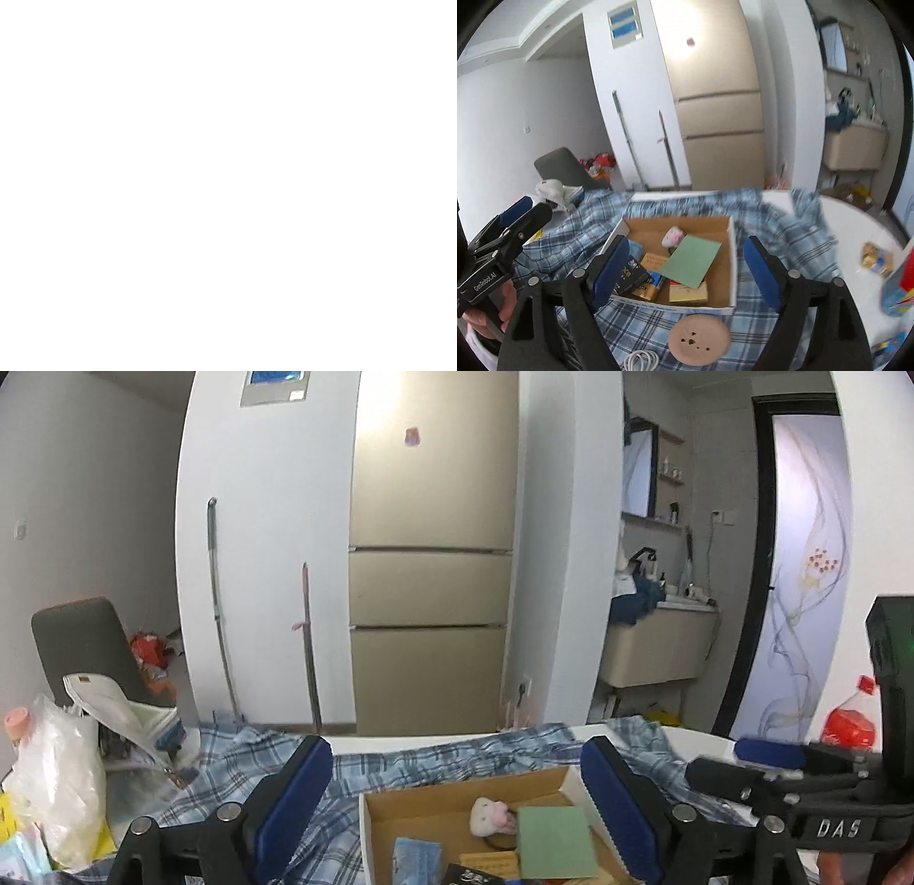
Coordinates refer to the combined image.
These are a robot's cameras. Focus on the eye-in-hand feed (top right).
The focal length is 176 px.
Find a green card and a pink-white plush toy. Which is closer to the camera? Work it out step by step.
Green card: pixel (691, 262), depth: about 26.6 cm
Pink-white plush toy: pixel (673, 236), depth: about 32.5 cm
Compare the depths: 26.6 < 32.5
Closer: green card
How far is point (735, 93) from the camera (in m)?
0.860
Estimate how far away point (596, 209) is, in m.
0.464
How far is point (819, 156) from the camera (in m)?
0.990
